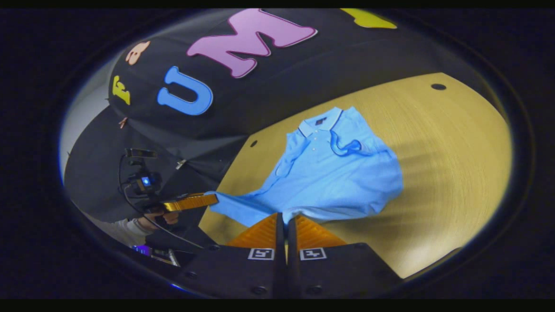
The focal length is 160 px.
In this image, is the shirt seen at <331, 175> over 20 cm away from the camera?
yes
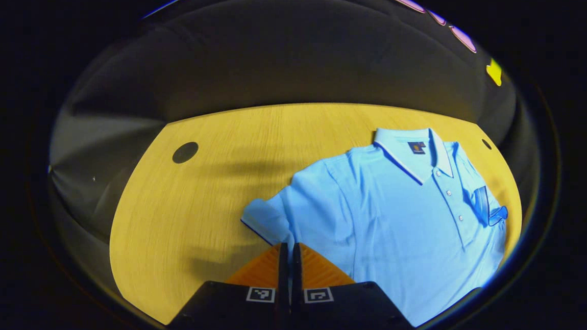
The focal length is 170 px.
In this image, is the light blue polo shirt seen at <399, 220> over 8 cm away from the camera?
yes
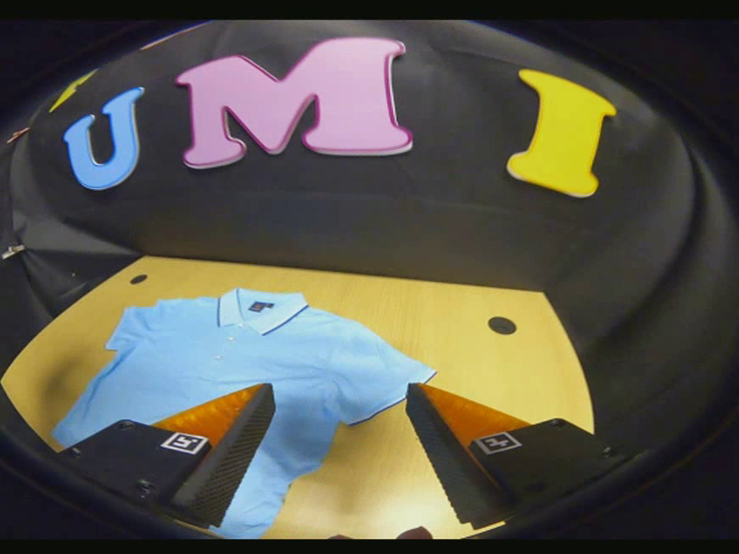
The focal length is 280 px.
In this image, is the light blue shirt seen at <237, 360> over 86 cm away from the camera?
no
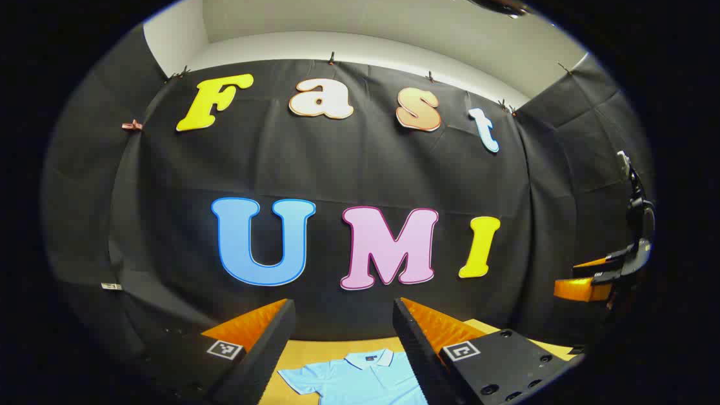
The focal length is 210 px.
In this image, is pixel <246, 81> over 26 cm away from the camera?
yes
